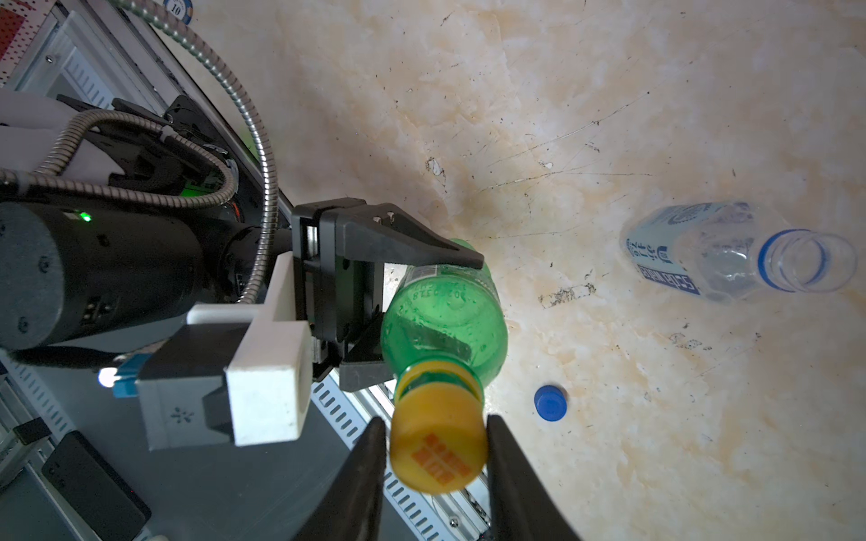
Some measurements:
Operator: Distance from the end of the fingers to the blue cap, please. Measure in cm.
Robot: 27.2 cm.
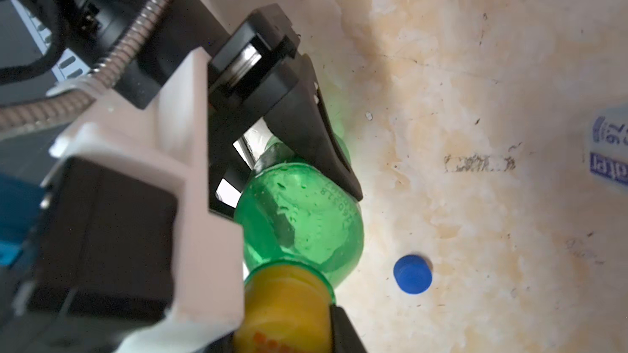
Operator: Distance from the end of the fingers to the blue cap at (413, 274), please. Measure in cm.
Robot: 21.2 cm.
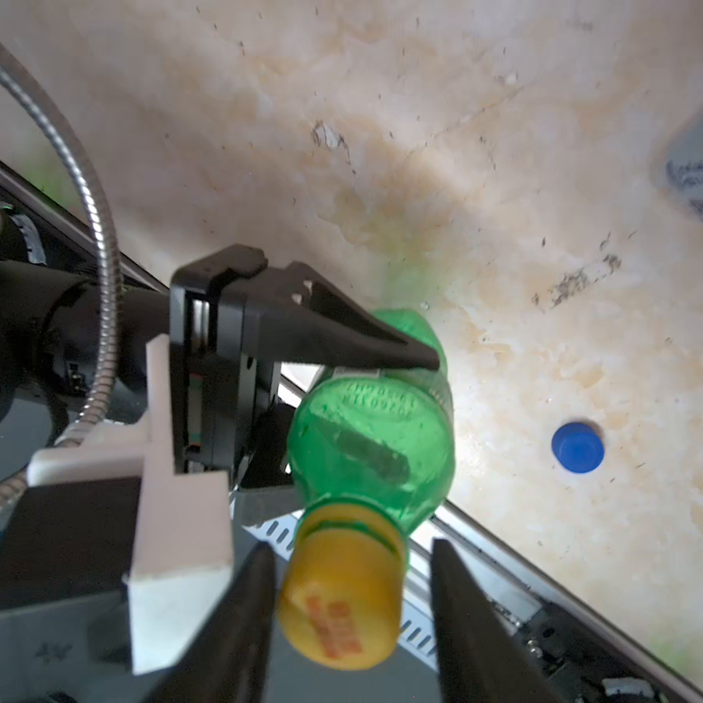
Operator: Distance from the end of the fingers to the round blue cap at (576, 446), please. Measure in cm.
Robot: 24.3 cm.
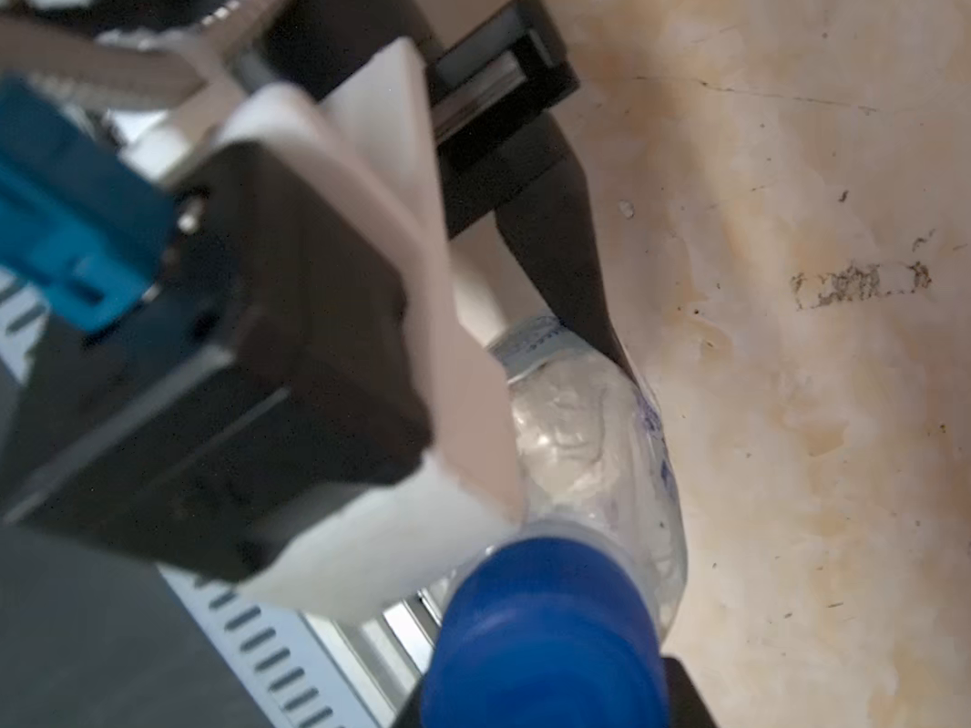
Operator: Distance from the end of the fingers to the blue cap at (546, 692), please. Measure in cm.
Robot: 2.7 cm.
